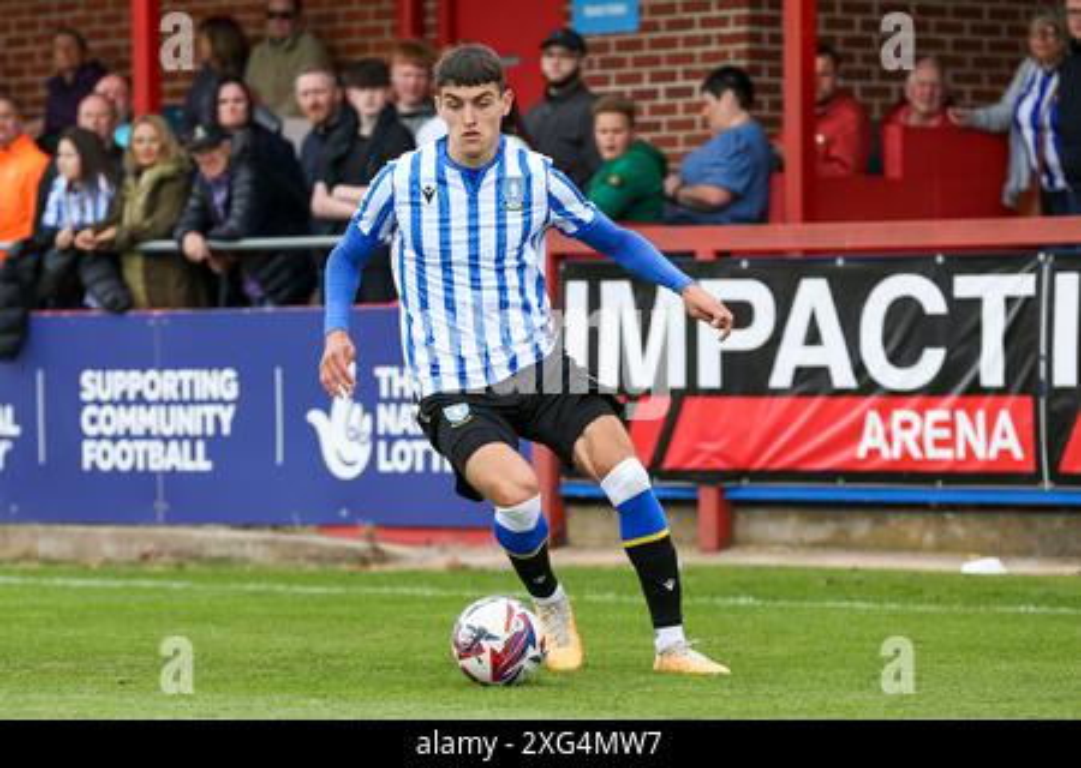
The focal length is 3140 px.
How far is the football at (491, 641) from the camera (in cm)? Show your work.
Opposite edges: (450, 641), (543, 641)
Real size ~ 30.1 cm
Size in pixels = 543 - 450 = 93 px
Depth = focal length * real size / size in pixels = 3140 * 30.1 / 93 = 1016.3 cm
